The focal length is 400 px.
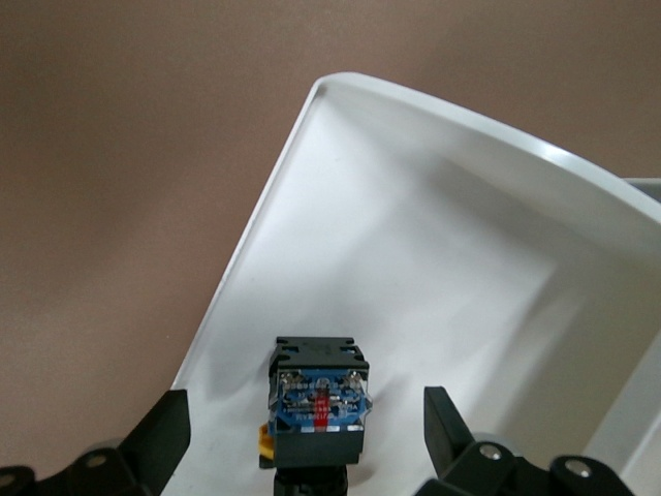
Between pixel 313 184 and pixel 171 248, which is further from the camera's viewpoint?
pixel 171 248

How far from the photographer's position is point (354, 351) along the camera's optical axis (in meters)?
0.153

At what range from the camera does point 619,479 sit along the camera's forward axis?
0.301 feet

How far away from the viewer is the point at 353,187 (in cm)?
15.5

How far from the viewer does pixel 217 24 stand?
10.68 inches

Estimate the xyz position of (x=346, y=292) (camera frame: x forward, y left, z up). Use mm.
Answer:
(165, -6, -18)

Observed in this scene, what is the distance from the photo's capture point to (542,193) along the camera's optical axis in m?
0.141

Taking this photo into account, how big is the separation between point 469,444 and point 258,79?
0.261 meters

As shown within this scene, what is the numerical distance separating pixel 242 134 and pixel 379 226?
17.0 centimetres

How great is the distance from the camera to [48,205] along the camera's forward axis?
278 millimetres

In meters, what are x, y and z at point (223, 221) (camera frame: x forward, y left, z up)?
(0.299, 0.082, 0.021)

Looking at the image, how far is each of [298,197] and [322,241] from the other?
2.0 centimetres

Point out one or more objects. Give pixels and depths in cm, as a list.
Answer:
- open drawer (434, 258): 16.7 cm
- button (317, 404): 13.9 cm

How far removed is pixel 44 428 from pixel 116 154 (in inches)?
8.74

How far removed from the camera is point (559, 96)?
0.318 metres

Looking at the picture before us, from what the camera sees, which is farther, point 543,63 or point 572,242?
point 543,63

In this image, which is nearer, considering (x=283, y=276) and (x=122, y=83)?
(x=283, y=276)

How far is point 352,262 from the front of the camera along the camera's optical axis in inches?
6.41
